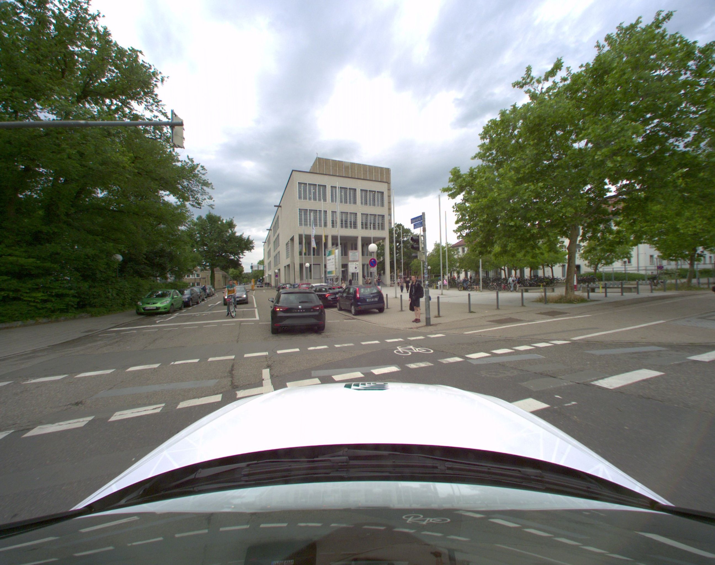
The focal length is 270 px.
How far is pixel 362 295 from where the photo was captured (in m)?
12.9

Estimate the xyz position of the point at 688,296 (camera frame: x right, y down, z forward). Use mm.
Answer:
(16923, 799, 13909)

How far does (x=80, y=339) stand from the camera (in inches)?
360

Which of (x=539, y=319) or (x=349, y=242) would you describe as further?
(x=349, y=242)

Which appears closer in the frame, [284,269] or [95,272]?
[95,272]

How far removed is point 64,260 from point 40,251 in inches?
34.1

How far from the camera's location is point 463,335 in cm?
756

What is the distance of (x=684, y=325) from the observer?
8.10m

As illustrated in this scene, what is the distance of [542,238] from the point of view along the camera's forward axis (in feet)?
52.0

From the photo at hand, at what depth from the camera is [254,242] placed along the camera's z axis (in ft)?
216

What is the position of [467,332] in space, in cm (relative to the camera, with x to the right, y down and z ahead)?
(320, 155, 811)

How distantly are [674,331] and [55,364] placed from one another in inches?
602

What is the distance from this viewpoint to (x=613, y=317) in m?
9.62

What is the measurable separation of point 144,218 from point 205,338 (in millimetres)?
16232

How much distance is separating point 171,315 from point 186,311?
169 centimetres

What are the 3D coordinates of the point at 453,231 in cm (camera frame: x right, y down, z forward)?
(526, -280, 1551)

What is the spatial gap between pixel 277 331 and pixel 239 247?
6254 cm

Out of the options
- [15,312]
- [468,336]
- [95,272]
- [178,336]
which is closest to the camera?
[468,336]

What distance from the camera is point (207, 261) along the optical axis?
193 ft

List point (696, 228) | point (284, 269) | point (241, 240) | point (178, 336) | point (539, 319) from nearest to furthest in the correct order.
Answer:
point (178, 336)
point (539, 319)
point (696, 228)
point (284, 269)
point (241, 240)

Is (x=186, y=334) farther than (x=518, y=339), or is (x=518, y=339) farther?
(x=186, y=334)

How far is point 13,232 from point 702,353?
24399 millimetres

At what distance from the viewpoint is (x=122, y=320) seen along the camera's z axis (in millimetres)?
13560
